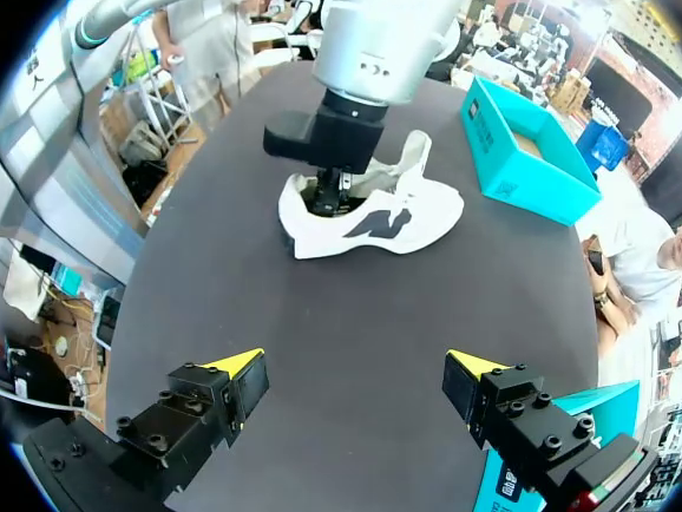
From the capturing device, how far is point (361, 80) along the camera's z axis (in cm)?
15.7

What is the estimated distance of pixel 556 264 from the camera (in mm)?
384

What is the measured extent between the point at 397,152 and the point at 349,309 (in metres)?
0.344

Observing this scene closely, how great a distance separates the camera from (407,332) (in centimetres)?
32.3

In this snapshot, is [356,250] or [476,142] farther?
[476,142]

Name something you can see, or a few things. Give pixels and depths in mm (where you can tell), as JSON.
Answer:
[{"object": "tongue", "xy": [417, 152]}, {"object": "teal box", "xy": [517, 150], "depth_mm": 323}, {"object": "shoe", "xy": [374, 225], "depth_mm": 328}]

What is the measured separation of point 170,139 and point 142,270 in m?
1.915

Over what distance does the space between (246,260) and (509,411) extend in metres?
0.370

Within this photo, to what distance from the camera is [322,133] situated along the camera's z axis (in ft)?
0.687

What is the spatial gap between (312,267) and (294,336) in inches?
4.10

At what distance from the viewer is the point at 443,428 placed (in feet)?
0.855

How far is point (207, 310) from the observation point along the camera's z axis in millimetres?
323

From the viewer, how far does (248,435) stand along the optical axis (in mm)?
250

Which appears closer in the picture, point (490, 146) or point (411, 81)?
point (411, 81)

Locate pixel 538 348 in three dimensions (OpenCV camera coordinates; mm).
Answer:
(342, 160, 308)

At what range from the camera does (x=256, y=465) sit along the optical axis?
0.230m

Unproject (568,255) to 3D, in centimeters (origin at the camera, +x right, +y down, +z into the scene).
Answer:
(52.5, -0.7, 39.7)

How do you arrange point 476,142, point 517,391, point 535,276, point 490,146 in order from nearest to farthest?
1. point 517,391
2. point 535,276
3. point 490,146
4. point 476,142
